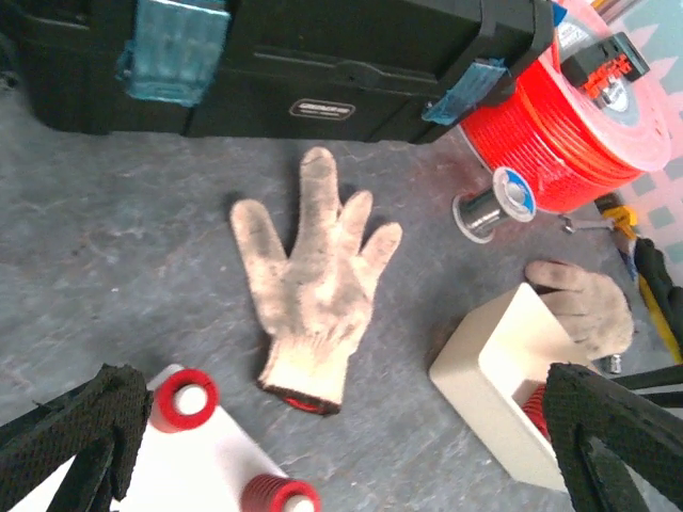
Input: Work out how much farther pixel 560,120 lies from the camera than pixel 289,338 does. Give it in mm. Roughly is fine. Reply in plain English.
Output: Just about 175 mm.
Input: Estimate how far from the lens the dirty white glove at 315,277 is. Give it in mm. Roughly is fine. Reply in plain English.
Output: Its depth is about 321 mm.
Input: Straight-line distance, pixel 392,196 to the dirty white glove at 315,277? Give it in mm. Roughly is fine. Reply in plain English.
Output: Straight line: 160 mm.
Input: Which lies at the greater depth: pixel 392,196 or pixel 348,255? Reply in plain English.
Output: I think pixel 392,196.
